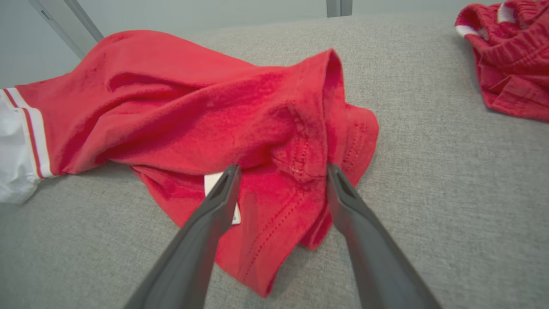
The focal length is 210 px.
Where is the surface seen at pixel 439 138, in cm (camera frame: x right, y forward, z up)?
(10.5, 13.2, 1.0)

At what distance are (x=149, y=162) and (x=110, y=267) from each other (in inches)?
2.92

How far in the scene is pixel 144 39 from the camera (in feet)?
0.79

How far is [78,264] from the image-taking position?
0.15 metres

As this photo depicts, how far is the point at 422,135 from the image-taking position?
13.6 centimetres

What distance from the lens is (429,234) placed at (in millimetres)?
103

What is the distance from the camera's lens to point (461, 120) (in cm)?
13.6

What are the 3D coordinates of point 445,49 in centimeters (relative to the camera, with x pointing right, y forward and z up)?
(15.7, 18.7, 9.5)

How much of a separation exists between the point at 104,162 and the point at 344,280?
0.21 metres

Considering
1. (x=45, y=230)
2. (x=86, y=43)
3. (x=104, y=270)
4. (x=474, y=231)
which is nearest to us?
(x=474, y=231)

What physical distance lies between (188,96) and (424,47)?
0.708 feet

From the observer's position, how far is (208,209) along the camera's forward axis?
0.08 meters

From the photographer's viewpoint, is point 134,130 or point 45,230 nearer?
point 134,130

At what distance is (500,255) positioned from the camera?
9.1cm

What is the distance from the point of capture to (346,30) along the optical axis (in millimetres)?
256

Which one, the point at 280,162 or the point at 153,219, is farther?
the point at 153,219

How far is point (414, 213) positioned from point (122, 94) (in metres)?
0.25

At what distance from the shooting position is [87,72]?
9.12 inches

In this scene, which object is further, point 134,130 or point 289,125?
point 134,130

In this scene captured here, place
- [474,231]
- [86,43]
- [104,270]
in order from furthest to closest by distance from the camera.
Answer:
[86,43] → [104,270] → [474,231]

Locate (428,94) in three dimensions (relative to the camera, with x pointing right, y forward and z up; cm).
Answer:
(11.6, 15.6, 4.5)

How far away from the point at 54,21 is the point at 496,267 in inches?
48.79

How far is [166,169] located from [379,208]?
13.9cm
